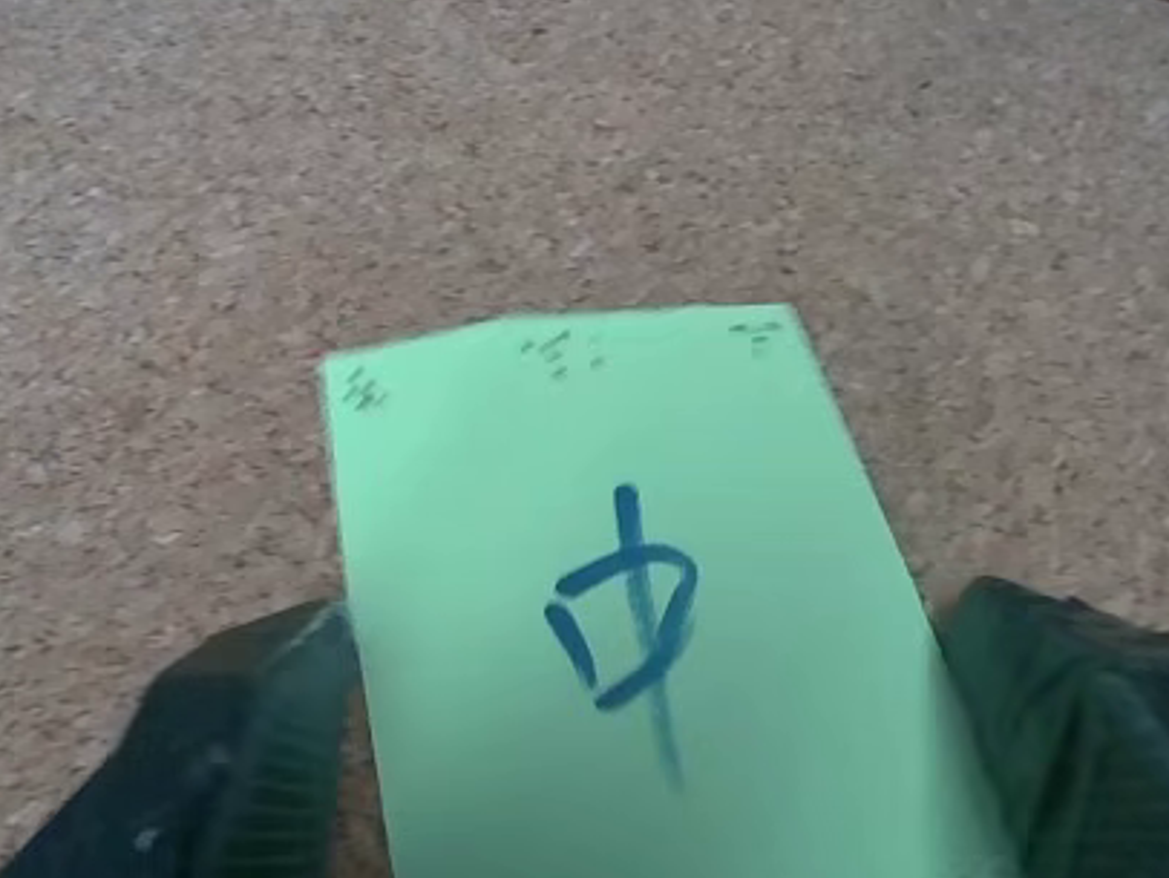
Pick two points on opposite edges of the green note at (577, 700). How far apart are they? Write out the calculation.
Real size: about 5.1 cm
Endpoints: (377, 742), (929, 629)
Size in the image = sqrt((929 - 377)^2 + (742 - 629)^2) = 563 px
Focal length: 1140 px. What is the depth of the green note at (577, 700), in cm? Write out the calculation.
Distance = focal length * real size / size in the image = 1140 * 5.1 / 563 = 10.3 cm
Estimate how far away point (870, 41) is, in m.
0.153
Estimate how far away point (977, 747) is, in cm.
9.9
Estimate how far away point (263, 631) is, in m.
0.098
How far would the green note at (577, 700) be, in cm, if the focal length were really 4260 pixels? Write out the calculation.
Distance = focal length * real size / size in the image = 4260 * 5.1 / 563 = 38.6 cm
